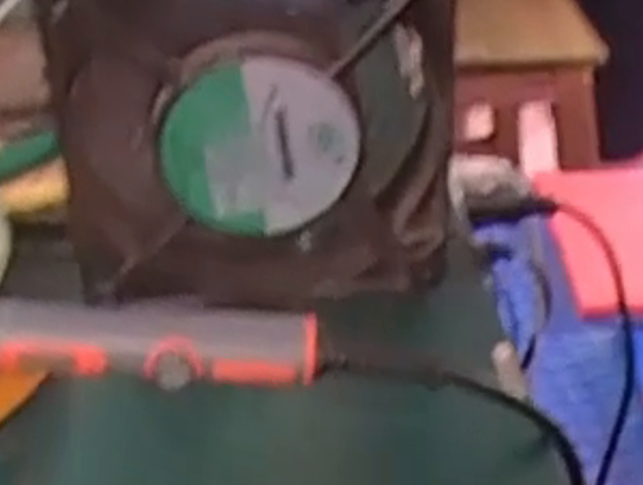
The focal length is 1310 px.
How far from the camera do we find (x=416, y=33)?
39.2cm

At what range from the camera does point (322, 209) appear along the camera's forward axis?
0.42 metres

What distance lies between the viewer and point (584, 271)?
37.03 inches

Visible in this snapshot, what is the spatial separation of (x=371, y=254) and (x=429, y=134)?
0.04 metres

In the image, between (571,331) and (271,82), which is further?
(571,331)

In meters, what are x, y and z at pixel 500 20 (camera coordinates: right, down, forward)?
(0.182, -0.226, 1.335)

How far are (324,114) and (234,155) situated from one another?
0.03 m

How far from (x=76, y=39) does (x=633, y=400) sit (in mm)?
600

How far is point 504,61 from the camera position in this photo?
51.64 inches

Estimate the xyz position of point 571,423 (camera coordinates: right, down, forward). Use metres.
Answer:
(0.169, 0.122, 0.871)

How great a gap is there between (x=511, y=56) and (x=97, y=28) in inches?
38.40

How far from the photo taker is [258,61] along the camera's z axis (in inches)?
15.28

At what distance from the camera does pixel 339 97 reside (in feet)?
1.30

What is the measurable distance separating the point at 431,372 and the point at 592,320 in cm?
61.4

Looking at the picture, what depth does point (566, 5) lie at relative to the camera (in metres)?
1.41

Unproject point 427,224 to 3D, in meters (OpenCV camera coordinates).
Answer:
(0.036, -0.006, 0.437)

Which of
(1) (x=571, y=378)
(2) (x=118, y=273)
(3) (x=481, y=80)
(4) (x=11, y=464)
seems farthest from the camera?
(3) (x=481, y=80)

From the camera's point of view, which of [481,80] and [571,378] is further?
[481,80]

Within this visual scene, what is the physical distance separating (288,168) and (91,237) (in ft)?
0.23

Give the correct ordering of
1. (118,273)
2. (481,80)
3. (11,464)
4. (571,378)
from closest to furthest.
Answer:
(11,464), (118,273), (571,378), (481,80)

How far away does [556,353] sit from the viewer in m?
0.95

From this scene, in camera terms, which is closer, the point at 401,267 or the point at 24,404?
the point at 24,404

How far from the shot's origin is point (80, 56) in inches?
15.28
